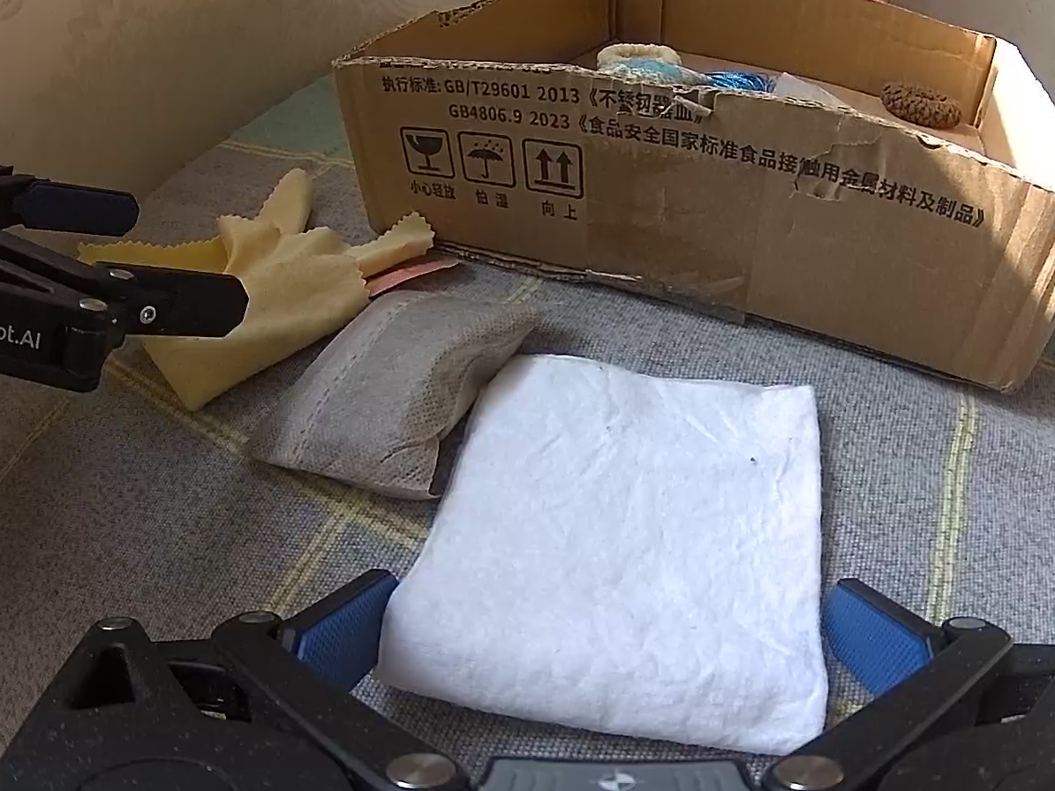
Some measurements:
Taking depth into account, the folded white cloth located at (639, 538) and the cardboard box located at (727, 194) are 9.9 centimetres apart.
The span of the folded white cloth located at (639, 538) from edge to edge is 9.5 centimetres.
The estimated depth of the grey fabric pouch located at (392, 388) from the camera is 16.8 centimetres.
